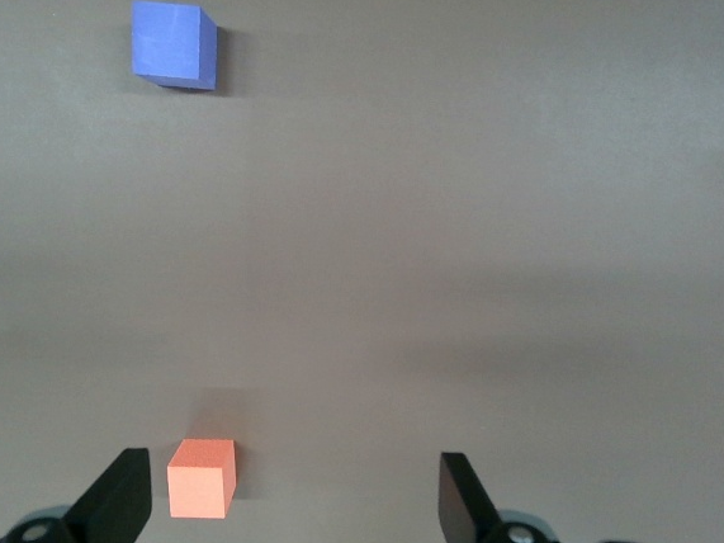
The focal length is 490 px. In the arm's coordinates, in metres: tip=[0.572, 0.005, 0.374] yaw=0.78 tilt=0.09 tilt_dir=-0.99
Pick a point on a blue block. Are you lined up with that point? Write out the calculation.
Blue block: pixel (171, 33)
Spot straight below the gripper: (324, 267)
Error right in the picture ~ -0.129 m
Error up in the picture ~ 0.221 m
Picture right, in the arm's axes = (cos(yaw), sin(yaw)) = (cos(0.78), sin(0.78)) = (0.711, 0.703)
Picture up, in the arm's axes = (-sin(yaw), cos(yaw)) = (-0.703, 0.711)
Move = error right * picture right + error up * picture up = -0.129 * (0.711, 0.703) + 0.221 * (-0.703, 0.711) = (-0.247, 0.066) m
Goal = tip + move = (0.572, 0.005) + (-0.247, 0.066) = (0.325, 0.071) m
Distance to move = sqrt((-0.247)**2 + 0.066**2) = 0.256 m
Lined up (within 0.02 m)? 0.256 >= 0.02, so no
